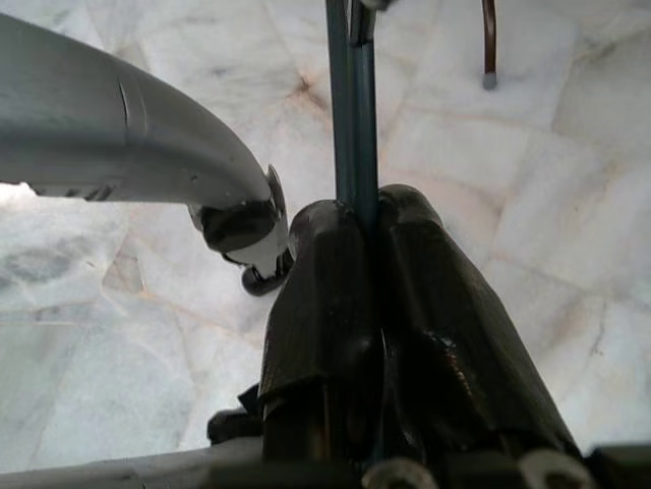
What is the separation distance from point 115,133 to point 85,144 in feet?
0.061

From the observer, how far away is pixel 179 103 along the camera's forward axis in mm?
301

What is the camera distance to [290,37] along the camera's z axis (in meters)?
0.939

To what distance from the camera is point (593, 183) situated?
749mm

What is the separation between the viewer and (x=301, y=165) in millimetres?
837

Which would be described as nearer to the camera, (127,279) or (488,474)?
(488,474)

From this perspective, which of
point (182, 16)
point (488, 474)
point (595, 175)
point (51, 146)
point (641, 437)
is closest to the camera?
point (488, 474)

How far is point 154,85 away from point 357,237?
26.9 cm

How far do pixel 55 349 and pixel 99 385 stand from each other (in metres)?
0.126

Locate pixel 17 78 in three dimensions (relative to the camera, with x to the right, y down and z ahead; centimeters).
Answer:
(-16.0, -8.1, 21.0)

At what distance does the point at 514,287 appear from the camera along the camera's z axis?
0.718 meters

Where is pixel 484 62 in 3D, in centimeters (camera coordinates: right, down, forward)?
(31.7, -34.8, 81.5)

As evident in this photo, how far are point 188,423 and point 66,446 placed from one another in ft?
0.797

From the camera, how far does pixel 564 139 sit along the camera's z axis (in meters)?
0.786

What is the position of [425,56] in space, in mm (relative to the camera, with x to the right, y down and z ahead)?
(213, -388, 878)

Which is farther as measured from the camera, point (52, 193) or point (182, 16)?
point (182, 16)

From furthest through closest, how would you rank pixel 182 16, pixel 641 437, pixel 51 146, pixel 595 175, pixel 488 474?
pixel 182 16 > pixel 595 175 > pixel 641 437 > pixel 51 146 > pixel 488 474

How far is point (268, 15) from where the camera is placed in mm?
967

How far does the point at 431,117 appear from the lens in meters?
0.834

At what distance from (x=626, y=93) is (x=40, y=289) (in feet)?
4.138

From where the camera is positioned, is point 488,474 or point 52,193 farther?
point 52,193

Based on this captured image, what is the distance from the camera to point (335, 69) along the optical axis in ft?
0.267

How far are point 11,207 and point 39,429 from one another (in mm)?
488
